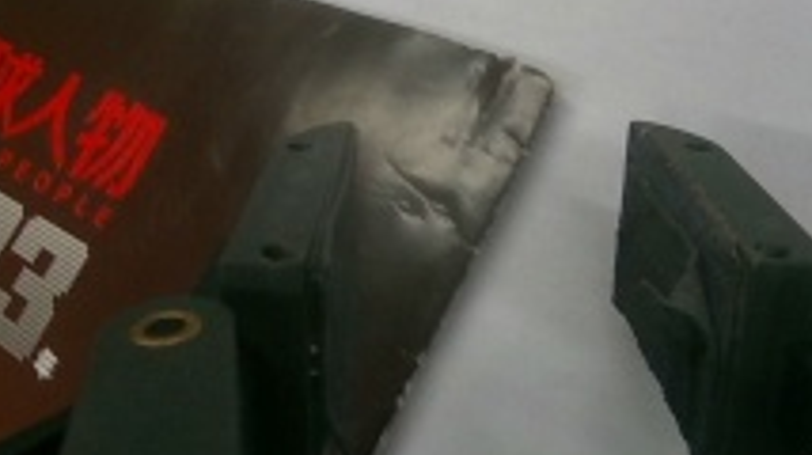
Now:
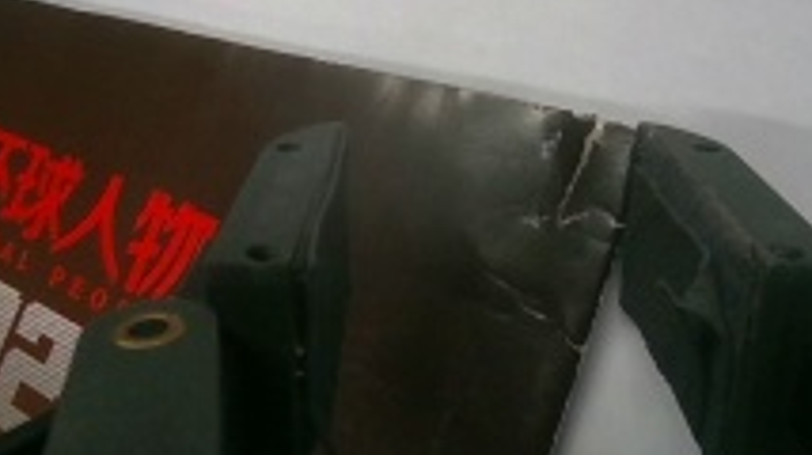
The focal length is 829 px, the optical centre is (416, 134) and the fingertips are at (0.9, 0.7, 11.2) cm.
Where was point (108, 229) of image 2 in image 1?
[60, 121]
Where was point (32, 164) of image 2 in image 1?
out of view
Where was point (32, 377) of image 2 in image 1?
out of view
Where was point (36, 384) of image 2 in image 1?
out of view
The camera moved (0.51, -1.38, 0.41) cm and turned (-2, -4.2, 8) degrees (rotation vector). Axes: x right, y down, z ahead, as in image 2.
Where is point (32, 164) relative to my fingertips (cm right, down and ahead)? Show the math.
In image 1: out of view, so can't triangulate
Depth by eye ≈ 16.6 cm
Right of the camera = (x - centre x) * depth / focal length = (32 - 416) * 16.6 / 829 = -7.7 cm
Down from the camera = (y - centre y) * depth / focal length = (164 - 134) * 16.6 / 829 = 0.6 cm
Offset = (right, down, depth) - fingertips = (-7.7, 0.6, 16.6) - (0.9, 0.7, 11.2) = (-8.6, -0.1, 5.4) cm
Would the fingertips close on that exact spot? no
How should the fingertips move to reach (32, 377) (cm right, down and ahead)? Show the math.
In image 1: out of view, so can't triangulate
Depth by eye ≈ 14.2 cm
Right of the camera = (x - centre x) * depth / focal length = (32 - 416) * 14.2 / 829 = -6.6 cm
Down from the camera = (y - centre y) * depth / focal length = (377 - 134) * 14.2 / 829 = 4.2 cm
Offset = (right, down, depth) - fingertips = (-6.6, 4.2, 14.2) - (0.9, 0.7, 11.2) = (-7.5, 3.5, 3.0) cm
Would the fingertips close on that exact spot? no
